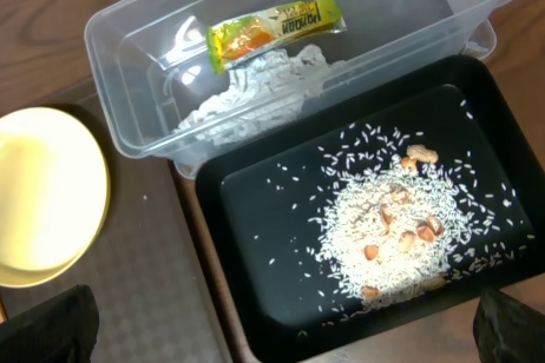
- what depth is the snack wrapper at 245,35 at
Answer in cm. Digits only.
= 36.6
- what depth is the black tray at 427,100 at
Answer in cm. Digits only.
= 35.9
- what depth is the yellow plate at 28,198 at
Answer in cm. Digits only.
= 41.2
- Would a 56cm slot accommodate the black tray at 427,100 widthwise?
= Yep.
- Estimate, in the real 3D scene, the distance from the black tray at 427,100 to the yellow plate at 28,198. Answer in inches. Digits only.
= 16.7
